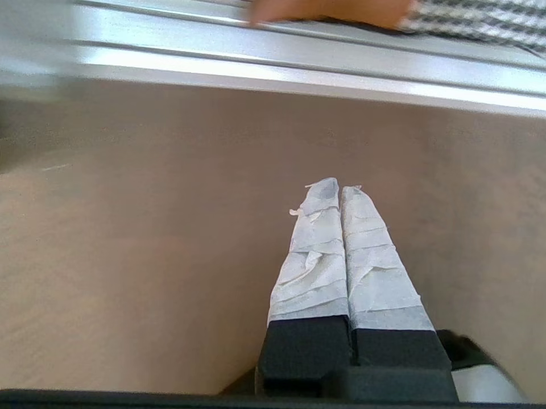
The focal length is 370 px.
**Identify the one closer to the camera: the point at x=497, y=211 or the point at x=39, y=109.**
the point at x=39, y=109

**Identify the one closer to the camera: the point at x=206, y=62 or the point at x=449, y=47.**
the point at x=206, y=62

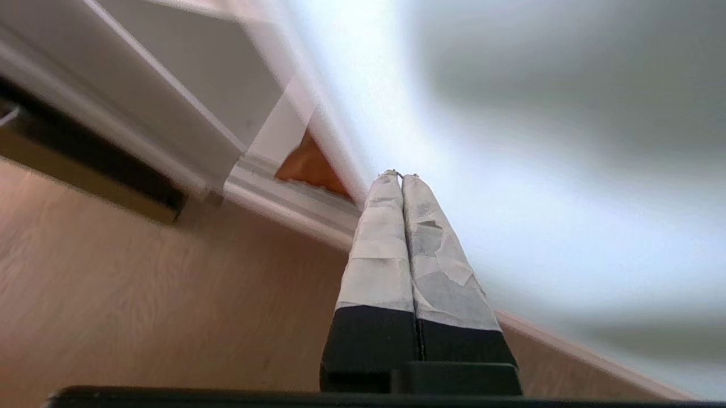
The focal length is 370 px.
**Identify the one closer to the camera: the point at x=186, y=232 or the point at x=293, y=377.**
the point at x=293, y=377

**Identify the one closer to the camera: the point at x=123, y=283 or the point at x=324, y=228.**
the point at x=324, y=228

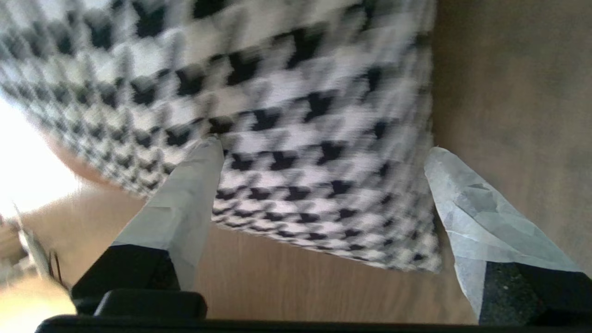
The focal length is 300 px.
**Identify the one closer to the camera: the point at x=512, y=169 or the point at x=566, y=81.**
the point at x=566, y=81

